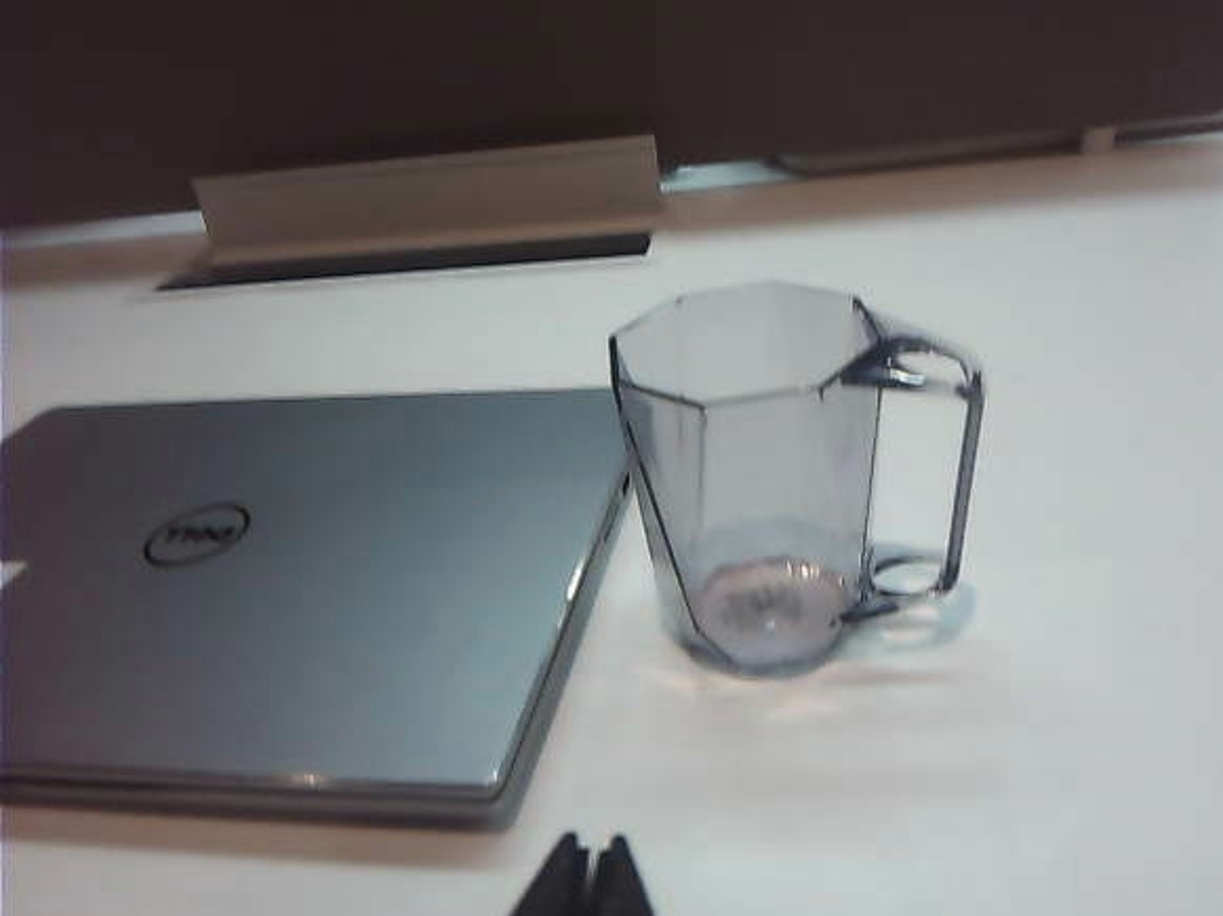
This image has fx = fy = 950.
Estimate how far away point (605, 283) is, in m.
0.617
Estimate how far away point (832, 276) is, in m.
0.580
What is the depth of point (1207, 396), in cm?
41.6
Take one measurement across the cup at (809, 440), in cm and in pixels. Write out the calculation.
True size ≈ 11.2 cm
Opposite edges: (775, 283), (850, 627)
Size in the image = √((850 - 775)² + (627 - 283)²) = 352 px
